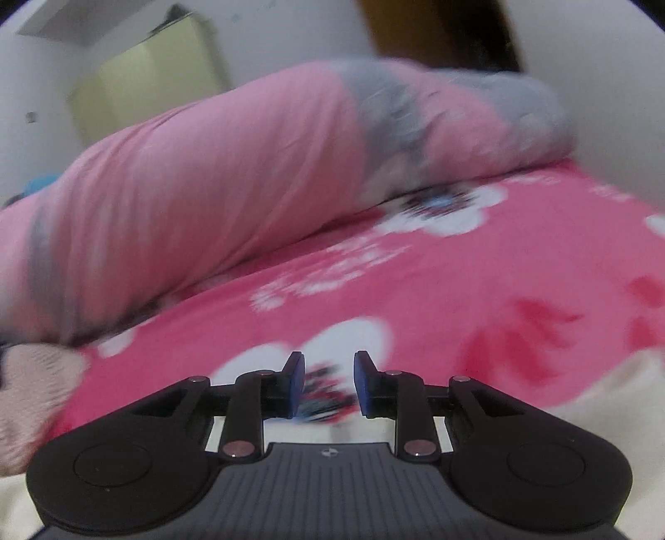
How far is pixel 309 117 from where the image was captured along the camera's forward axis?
0.388 metres

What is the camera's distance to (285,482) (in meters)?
0.047

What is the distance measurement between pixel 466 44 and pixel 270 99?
2078 mm

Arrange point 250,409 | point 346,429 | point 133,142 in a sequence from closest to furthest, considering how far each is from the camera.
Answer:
point 250,409, point 346,429, point 133,142

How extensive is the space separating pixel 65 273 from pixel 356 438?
0.529 meters

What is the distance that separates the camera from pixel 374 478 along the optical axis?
1.89 inches

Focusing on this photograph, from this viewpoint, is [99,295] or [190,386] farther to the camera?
[99,295]

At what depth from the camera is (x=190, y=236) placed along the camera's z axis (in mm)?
419

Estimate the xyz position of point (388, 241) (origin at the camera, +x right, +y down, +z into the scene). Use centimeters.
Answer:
(8.3, -6.2, 43.6)

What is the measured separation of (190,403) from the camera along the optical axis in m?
0.076

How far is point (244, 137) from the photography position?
1.240ft

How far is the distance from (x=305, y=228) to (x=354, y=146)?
14.6cm

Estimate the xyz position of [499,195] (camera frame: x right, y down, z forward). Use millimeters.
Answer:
(284, -151, 455)

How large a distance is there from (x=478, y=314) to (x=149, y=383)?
391mm

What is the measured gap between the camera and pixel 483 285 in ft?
0.990

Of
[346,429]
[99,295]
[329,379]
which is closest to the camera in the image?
[346,429]

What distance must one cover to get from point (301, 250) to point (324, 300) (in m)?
0.135

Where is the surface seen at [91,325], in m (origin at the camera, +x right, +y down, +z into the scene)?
(-0.459, 0.076, 0.468)

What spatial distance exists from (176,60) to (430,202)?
5.986ft

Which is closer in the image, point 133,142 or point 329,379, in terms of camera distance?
point 329,379

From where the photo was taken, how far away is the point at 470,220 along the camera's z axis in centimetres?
41.9

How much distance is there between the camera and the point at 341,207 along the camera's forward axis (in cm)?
47.7

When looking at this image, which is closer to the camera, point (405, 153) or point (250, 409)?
point (250, 409)
